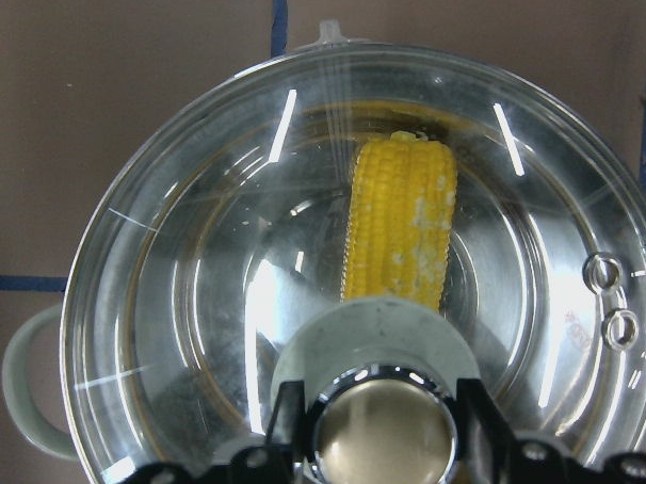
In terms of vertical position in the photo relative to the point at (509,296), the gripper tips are further down.
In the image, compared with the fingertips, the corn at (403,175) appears higher.
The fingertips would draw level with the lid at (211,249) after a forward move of 11.2cm.
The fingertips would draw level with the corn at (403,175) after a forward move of 7.7cm.
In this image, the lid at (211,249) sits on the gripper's left.
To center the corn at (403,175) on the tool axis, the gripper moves 1.6cm to the right and 7.4cm up.
